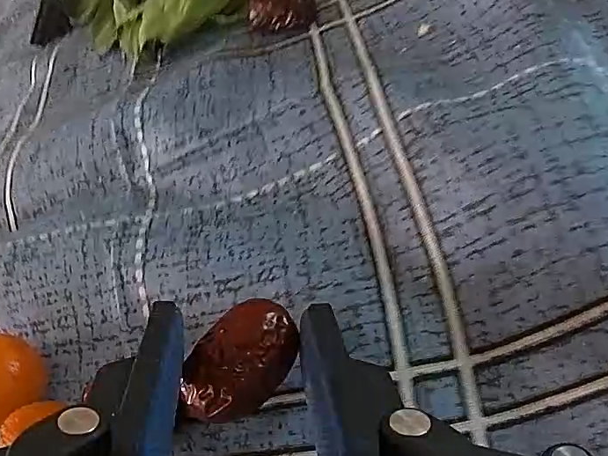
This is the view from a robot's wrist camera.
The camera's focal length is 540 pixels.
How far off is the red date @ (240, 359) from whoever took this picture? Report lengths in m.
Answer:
Roughly 0.119 m.
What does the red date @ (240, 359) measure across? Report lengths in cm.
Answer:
Roughly 2.2 cm.
